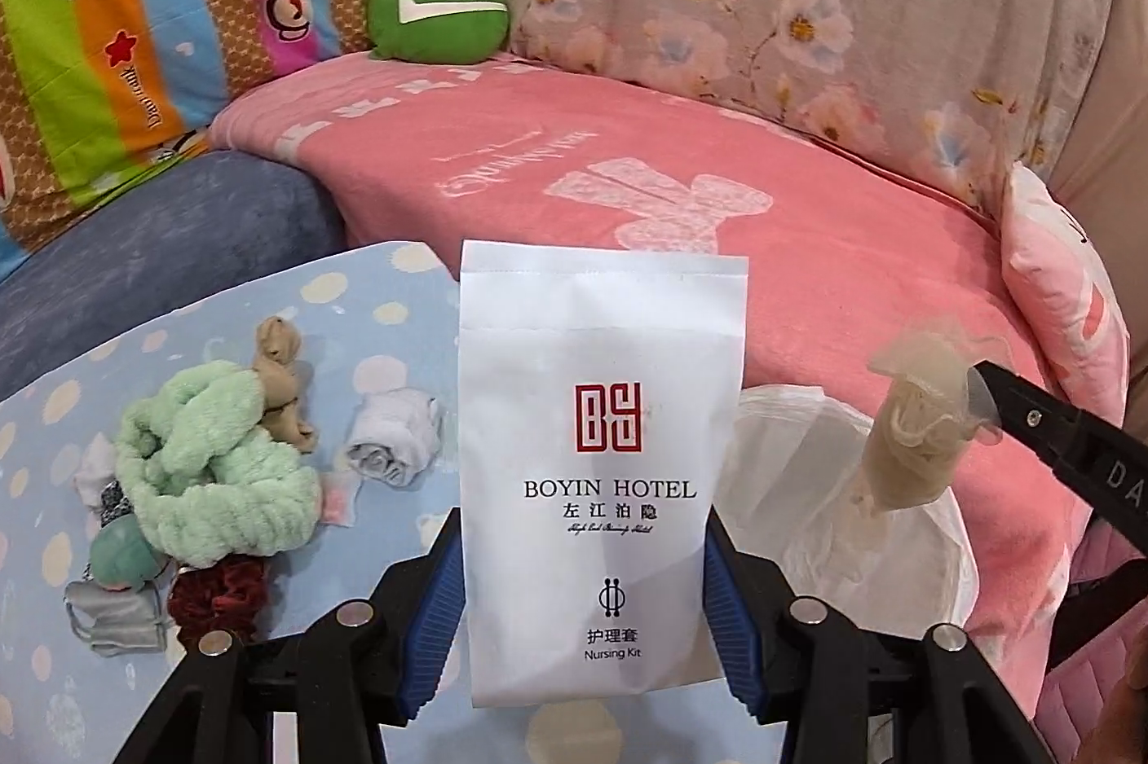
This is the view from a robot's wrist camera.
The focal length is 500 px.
- Camera-to-white plastic bag located at <598, 361> range? (Unit: mm) Tell me briefly.
- Somewhere near 110 mm.
- Camera-to-green fluffy cloth located at <212, 489> range? (Unit: mm) Tell me briefly.
- Somewhere near 217 mm.
- Camera-to-white rag located at <394, 441> range? (Unit: mm) Tell me briefly.
- Somewhere near 294 mm.
- For a two-finger grasp, how wide is the white plastic bag located at <598, 361>? (Unit: mm) Answer in a sentence.
- It's about 57 mm across.
